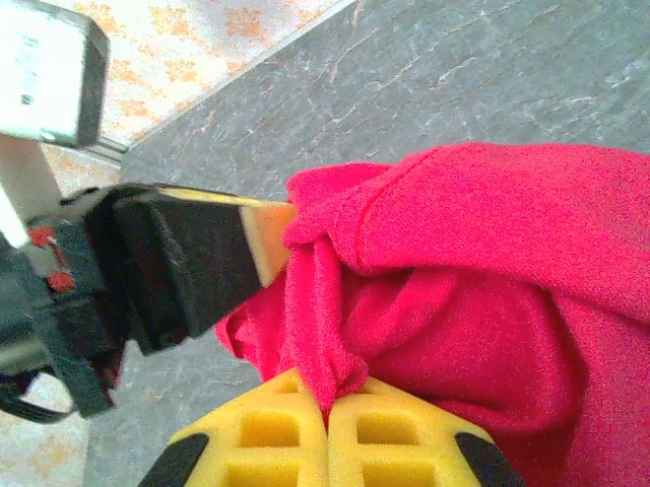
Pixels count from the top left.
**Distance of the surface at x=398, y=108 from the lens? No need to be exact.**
about 0.38 m

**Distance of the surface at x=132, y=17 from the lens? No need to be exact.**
about 0.51 m

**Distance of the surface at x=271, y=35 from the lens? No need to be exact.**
about 0.54 m

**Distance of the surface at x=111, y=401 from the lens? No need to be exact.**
about 0.13 m

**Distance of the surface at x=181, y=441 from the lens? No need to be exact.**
about 0.06 m

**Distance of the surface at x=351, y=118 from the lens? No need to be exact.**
about 0.42 m

